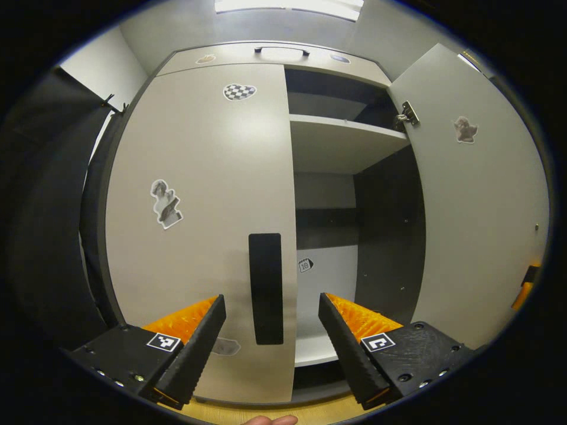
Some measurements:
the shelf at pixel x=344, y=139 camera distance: 0.28 m
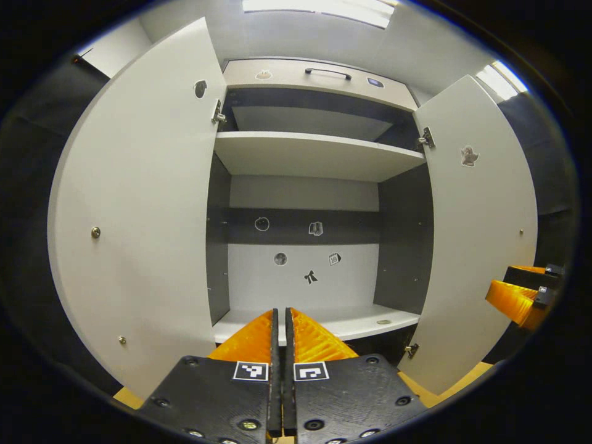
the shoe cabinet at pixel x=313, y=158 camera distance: 0.41 m
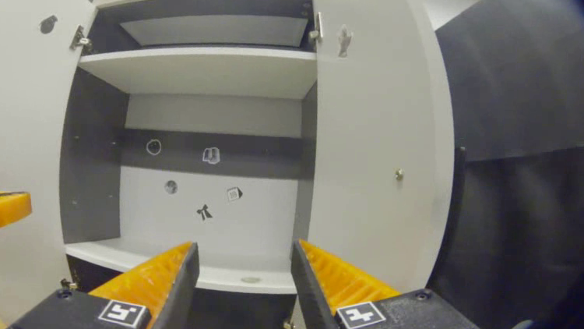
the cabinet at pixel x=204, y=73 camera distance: 0.46 m
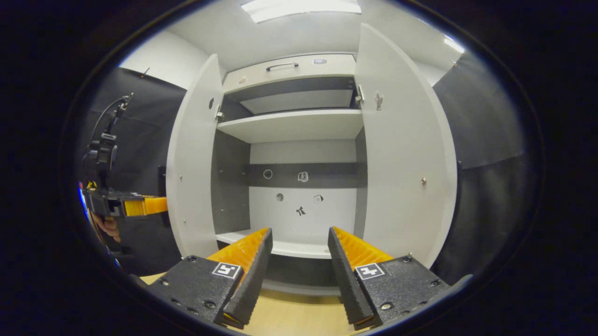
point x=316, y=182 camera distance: 0.67 m
